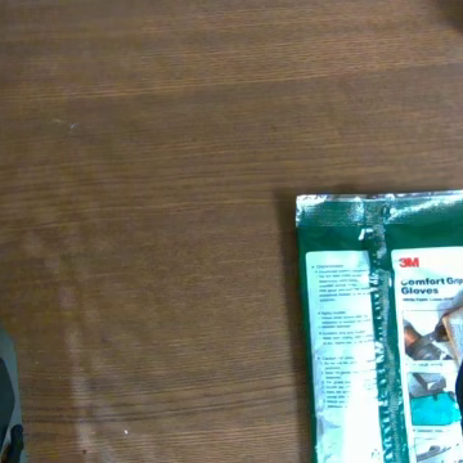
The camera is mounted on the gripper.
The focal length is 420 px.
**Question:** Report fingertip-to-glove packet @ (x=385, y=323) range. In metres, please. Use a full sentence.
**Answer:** Measured at the fingertips, my distance to the glove packet @ (x=385, y=323) is 0.264 m.

